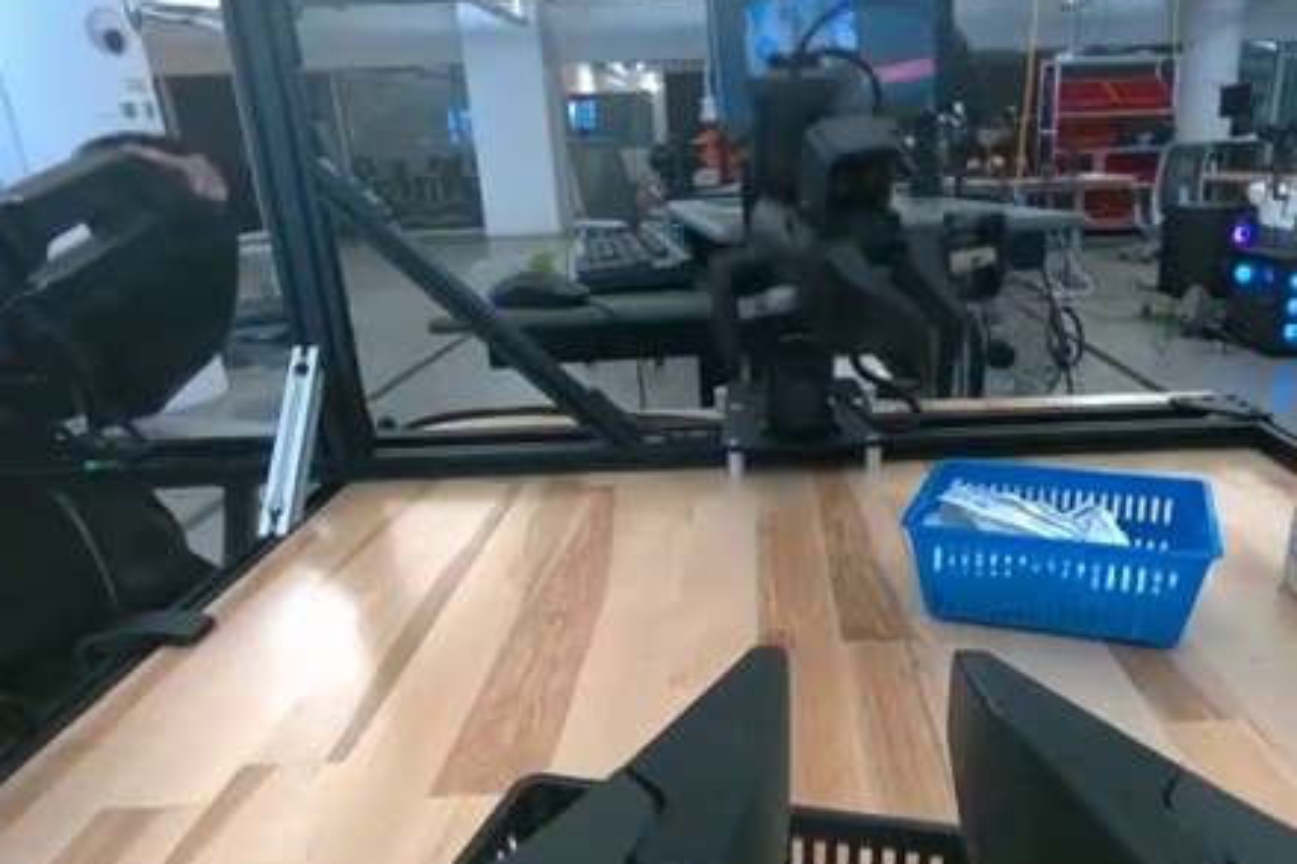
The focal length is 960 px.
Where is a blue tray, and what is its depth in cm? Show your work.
Position in the image: (1003, 579)
Endpoints: (913, 540), (1210, 564)
Span in pixels = √((1210 − 913)² + (564 − 540)²) = 298 px
Physical span ≈ 13.8 cm
Depth = focal length × physical span / span in pixels = 960 × 13.8 / 298 = 44.5 cm
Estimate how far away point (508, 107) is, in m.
3.54
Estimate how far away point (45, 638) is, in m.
0.51
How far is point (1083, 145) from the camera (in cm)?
378.3
